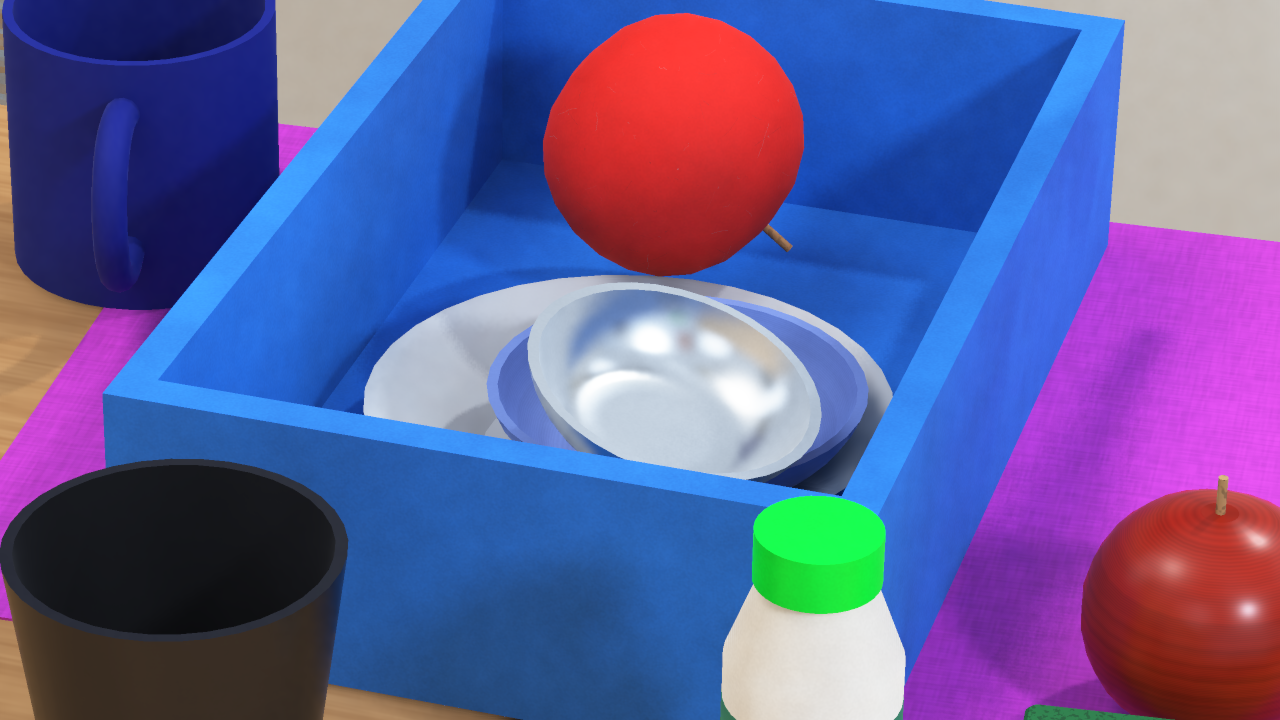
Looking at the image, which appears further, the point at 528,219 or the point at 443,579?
the point at 528,219

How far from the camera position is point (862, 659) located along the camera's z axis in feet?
3.485

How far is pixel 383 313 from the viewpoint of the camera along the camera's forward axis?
136.0cm

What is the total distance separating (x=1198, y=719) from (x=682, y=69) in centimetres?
26.2

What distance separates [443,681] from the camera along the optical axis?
3.904 ft

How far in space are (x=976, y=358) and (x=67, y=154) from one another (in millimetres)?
287

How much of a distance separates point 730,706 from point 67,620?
6.01 inches

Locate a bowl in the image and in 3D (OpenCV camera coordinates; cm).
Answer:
(672, 382), at (0.9, 0.6, 125.3)

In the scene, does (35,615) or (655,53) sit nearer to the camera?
(35,615)

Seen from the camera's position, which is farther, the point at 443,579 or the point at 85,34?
the point at 85,34

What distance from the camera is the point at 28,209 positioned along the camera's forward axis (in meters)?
1.374

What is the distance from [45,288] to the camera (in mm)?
1381

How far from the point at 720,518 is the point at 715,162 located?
0.636ft

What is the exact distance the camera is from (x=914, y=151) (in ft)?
4.625

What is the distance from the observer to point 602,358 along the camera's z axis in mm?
1248

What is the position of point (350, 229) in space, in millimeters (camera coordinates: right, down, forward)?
(-81, -37, 1318)

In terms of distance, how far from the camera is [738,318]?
49.36 inches

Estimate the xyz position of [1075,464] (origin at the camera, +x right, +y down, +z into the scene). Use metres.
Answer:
(0.121, 0.029, 1.304)
